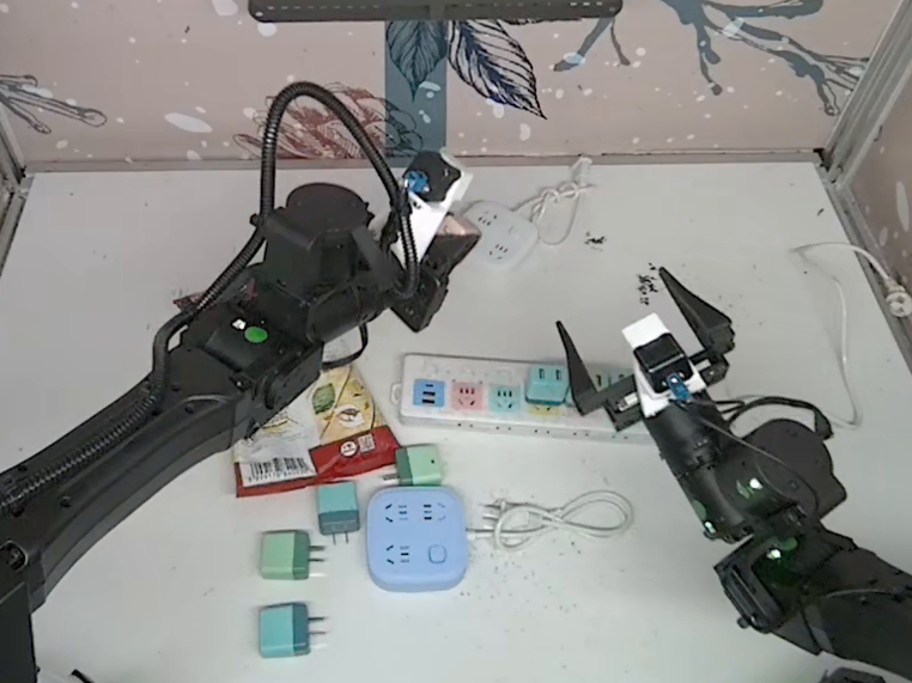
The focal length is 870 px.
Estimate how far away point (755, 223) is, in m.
1.16
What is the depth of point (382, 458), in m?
0.93
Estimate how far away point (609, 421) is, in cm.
69.9
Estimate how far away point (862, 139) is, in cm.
120.9
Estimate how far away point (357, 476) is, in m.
0.92
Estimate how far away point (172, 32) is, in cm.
112.2
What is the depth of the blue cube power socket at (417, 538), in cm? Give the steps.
True size: about 10.6 cm
Edges: (365, 538), (469, 538)
Apparent size = 469 - 365 = 104 px
Depth = focal length * true size / apparent size = 870 * 10.6 / 104 = 88.7 cm
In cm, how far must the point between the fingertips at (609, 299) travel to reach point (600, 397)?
9.8
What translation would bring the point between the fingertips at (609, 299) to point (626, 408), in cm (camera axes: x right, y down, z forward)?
-0.3, 8.3, -6.1
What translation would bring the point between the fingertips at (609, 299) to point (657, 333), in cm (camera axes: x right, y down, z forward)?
0.3, 1.6, -12.2
